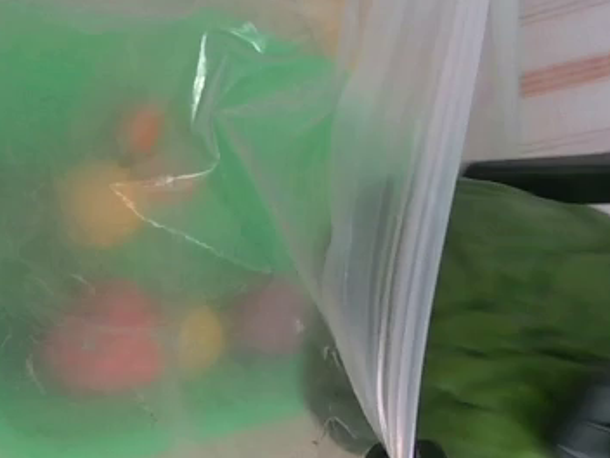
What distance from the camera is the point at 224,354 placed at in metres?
0.368

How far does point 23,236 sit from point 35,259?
0.040 feet

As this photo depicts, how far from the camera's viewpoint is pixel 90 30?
354 millimetres

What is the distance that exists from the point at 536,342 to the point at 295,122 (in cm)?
25.1

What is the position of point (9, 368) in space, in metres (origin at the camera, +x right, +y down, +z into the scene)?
(-0.140, 0.067, 0.341)

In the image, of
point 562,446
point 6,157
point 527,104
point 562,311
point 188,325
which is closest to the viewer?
point 562,446

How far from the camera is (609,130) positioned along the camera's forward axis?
741mm

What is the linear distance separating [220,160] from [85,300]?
0.318 ft

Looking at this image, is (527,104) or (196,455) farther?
(527,104)

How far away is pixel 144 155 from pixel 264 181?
0.062 metres

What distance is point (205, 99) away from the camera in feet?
1.166

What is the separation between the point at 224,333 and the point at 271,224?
0.064 metres

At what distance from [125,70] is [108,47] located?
0.045 ft

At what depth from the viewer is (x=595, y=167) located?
0.463 ft

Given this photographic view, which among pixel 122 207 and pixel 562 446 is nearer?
pixel 562 446

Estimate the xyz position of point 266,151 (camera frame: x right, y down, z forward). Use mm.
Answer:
(-19, -39, 350)

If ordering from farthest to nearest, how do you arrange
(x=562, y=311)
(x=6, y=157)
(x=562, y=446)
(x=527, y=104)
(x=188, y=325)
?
(x=527, y=104), (x=188, y=325), (x=6, y=157), (x=562, y=311), (x=562, y=446)

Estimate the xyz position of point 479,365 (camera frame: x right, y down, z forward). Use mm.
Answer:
(31, 24, 117)

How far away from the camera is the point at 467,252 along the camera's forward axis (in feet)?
0.409

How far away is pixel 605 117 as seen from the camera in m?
0.743

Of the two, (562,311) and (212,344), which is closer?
(562,311)

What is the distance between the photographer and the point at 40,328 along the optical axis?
345mm

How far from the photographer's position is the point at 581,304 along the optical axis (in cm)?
11.7
